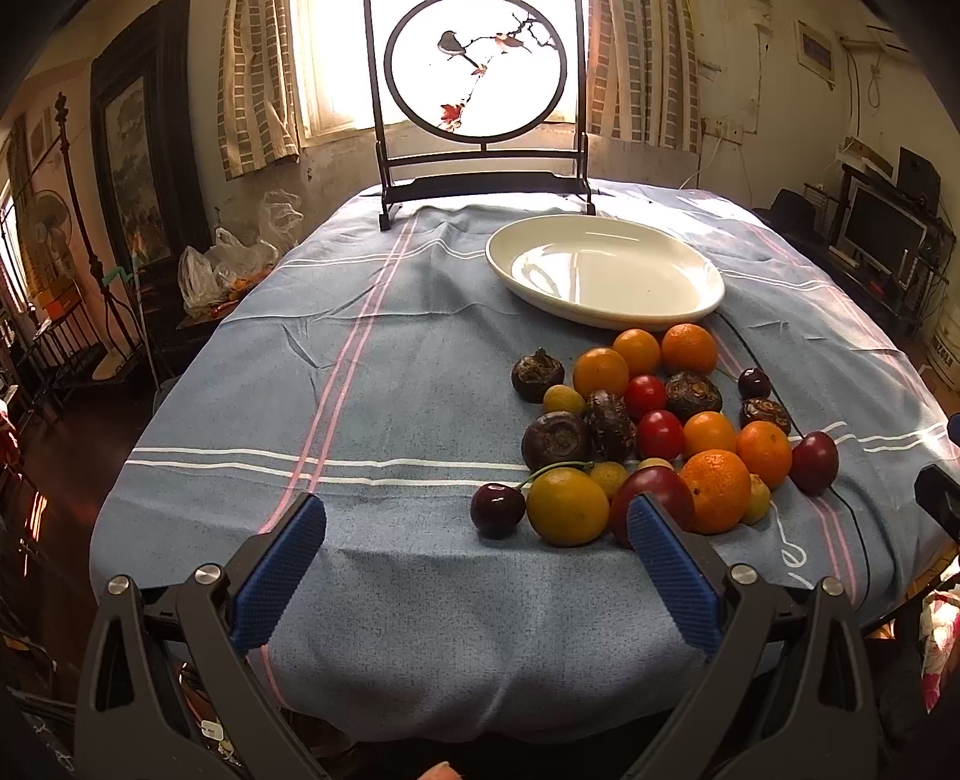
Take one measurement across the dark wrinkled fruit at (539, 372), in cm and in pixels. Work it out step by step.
Actual size ≈ 3.5 cm
Edge pixels: (517, 392), (555, 359)
Apparent size = √((555 - 517)² + (392 - 359)²) = 50 px
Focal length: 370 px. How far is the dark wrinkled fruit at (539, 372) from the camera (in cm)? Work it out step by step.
Distance from the camera = focal length × actual size / apparent size = 370 × 3.5 / 50 = 25.9 cm
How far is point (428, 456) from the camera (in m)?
0.218
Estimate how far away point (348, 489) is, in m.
0.203
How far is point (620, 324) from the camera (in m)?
0.272
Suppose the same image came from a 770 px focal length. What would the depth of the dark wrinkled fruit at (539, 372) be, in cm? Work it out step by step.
Distance from the camera = focal length × actual size / apparent size = 770 × 3.5 / 50 = 53.9 cm
